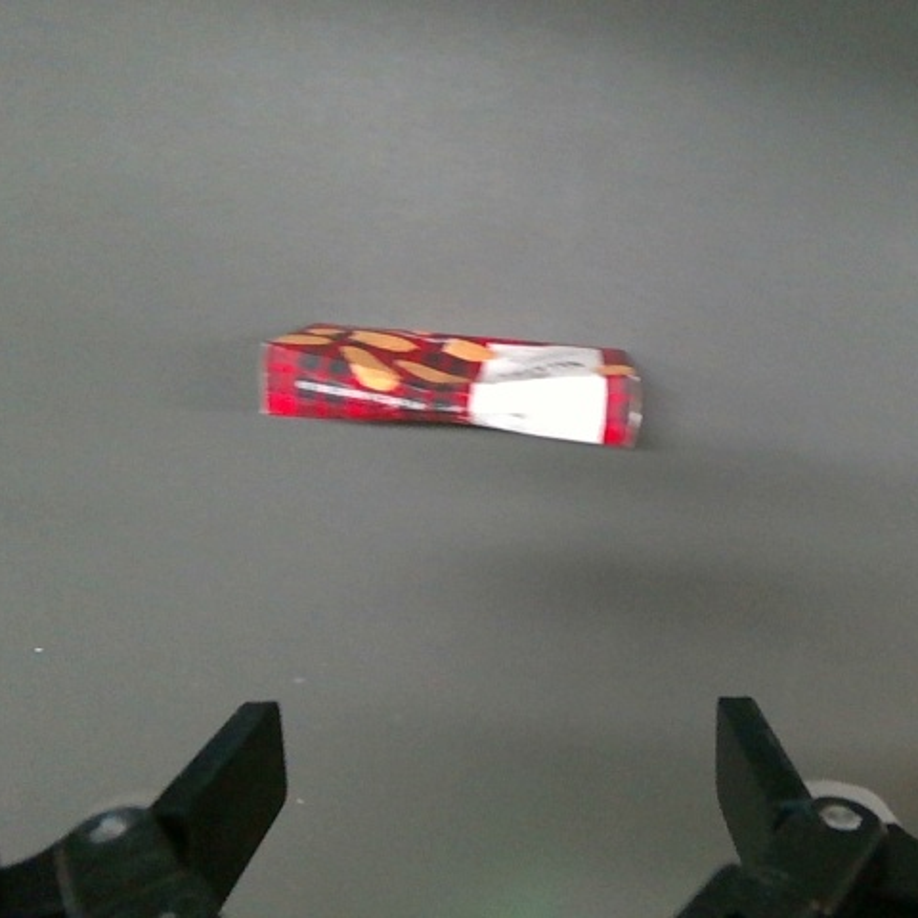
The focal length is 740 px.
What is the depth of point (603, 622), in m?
0.567
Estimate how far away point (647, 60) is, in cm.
46.3
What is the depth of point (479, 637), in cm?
57.2
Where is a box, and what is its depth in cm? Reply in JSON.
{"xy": [448, 383], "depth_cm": 42.8}
